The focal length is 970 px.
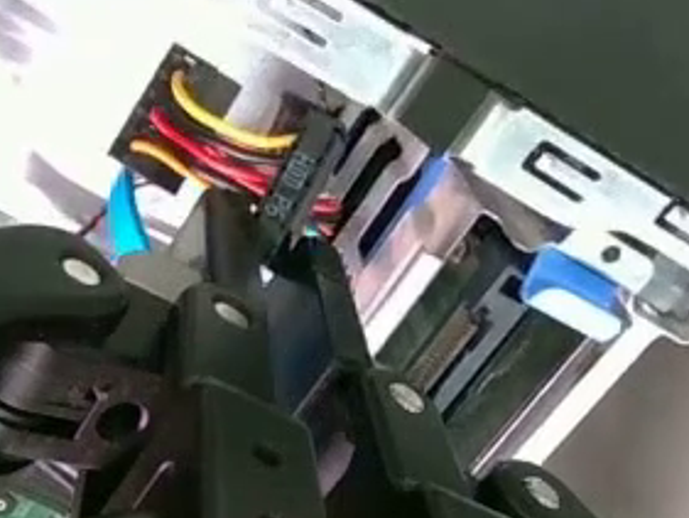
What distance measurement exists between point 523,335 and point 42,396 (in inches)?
3.94

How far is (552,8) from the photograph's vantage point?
13.9 centimetres

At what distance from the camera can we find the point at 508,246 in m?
0.180

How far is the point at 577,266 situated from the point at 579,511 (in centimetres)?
5.5

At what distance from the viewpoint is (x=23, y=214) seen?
32.0cm

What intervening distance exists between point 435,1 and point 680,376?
157mm

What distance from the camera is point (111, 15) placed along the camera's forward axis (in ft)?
0.969

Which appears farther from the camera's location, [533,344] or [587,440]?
[587,440]

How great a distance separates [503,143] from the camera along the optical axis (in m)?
0.151

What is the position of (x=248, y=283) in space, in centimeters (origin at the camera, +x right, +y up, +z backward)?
(-1.4, -0.4, -14.0)

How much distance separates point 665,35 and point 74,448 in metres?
0.097

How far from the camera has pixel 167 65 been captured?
0.301m

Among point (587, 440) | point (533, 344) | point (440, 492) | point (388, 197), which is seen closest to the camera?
point (440, 492)

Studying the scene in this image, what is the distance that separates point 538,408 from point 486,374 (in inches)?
0.53

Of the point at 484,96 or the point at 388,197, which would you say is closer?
the point at 484,96

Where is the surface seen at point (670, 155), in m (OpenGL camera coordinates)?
(0.046, 0.015, -0.150)

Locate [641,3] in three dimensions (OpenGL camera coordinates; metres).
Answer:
(0.039, 0.034, -0.140)

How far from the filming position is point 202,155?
0.299m

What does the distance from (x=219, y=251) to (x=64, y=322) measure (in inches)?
1.69

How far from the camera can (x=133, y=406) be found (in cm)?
11.6

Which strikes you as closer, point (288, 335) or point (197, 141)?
point (288, 335)

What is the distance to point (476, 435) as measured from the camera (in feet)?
0.627

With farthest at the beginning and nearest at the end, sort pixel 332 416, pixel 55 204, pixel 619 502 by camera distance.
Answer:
pixel 55 204, pixel 619 502, pixel 332 416
